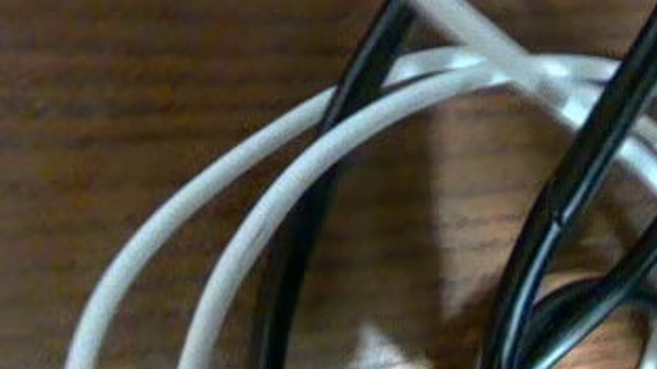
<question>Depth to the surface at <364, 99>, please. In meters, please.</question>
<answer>About 0.092 meters</answer>
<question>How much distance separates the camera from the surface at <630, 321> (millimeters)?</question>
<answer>About 115 millimeters</answer>
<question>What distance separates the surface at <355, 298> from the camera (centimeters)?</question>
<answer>About 10.2 centimeters</answer>
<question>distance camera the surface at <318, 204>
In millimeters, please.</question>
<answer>About 95 millimeters</answer>
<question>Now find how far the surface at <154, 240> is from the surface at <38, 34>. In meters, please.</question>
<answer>About 0.027 meters</answer>
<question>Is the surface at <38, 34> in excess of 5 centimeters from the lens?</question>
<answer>Yes</answer>
